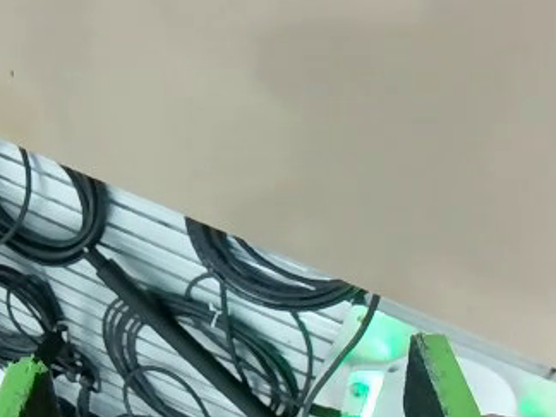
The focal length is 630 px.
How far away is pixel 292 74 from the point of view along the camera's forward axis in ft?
0.967

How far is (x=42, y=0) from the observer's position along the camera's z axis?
33.4 centimetres

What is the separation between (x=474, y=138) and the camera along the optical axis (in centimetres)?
27.2

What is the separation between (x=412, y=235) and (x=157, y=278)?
0.286m

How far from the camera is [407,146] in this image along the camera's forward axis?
28.9 cm

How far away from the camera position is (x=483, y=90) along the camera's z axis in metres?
0.259

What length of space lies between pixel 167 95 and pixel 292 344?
0.264 m

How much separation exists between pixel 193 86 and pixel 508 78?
160mm

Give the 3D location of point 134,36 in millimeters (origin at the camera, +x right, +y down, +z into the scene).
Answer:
(-75, -93, 322)

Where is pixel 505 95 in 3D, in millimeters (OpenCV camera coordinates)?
(99, -49, 256)

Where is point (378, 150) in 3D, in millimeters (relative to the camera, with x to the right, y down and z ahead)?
(48, -28, 296)

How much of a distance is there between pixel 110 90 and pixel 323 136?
0.426 ft

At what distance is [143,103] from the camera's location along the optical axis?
34.4 cm

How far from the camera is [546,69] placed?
0.242 m

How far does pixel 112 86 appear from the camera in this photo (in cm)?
34.7

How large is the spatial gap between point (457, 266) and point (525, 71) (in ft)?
0.355

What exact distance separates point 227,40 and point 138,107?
76 mm

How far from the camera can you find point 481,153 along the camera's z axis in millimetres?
274

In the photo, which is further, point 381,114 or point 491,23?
point 381,114

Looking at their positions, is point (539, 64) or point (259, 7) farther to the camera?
point (259, 7)
